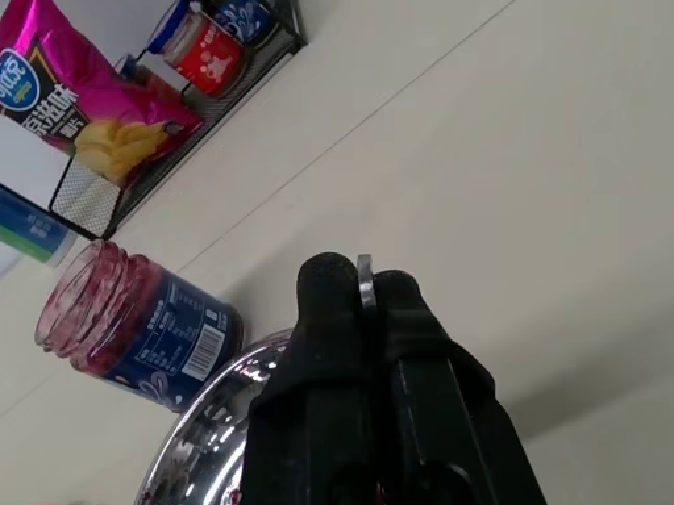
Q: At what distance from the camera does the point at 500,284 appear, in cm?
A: That's 16.4 centimetres.
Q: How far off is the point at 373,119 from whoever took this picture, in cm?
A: Roughly 27.6 centimetres from the viewpoint.
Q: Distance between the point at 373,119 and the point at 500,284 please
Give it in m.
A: Estimated: 0.142 metres.
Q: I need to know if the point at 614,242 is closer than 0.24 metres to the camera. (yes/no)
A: Yes
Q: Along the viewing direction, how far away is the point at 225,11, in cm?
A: I'd say 46.1 centimetres.
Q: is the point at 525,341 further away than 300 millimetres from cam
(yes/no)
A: No
